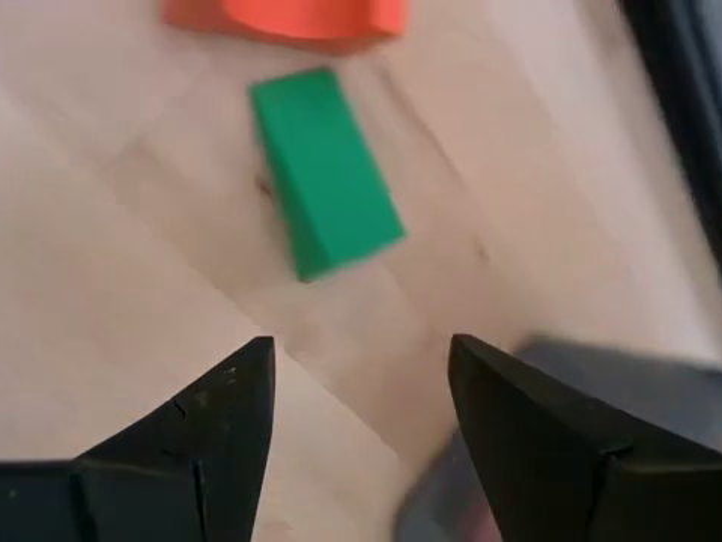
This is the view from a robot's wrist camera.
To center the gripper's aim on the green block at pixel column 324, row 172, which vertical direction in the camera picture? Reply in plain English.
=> In the camera picture, the jaws need to travel toward the green block at pixel column 324, row 172 by going up.
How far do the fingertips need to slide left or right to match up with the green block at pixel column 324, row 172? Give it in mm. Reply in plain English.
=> The horizontal offset in the image from the tool tip to the green block at pixel column 324, row 172 is 7 mm left.
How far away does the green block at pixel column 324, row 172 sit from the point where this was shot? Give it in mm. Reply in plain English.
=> The green block at pixel column 324, row 172 has a depth from the camera of 139 mm.
